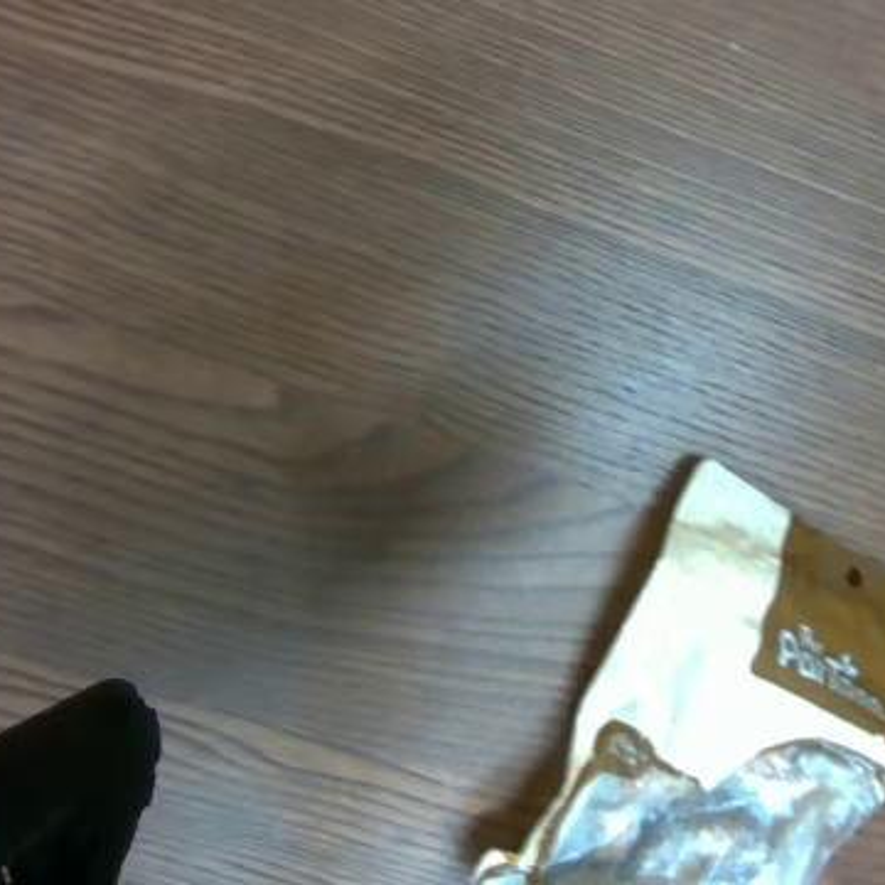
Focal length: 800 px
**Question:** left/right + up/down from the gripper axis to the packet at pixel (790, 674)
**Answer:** 8.1cm to the right, then 12.6cm down

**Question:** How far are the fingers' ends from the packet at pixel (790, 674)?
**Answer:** about 21.1cm

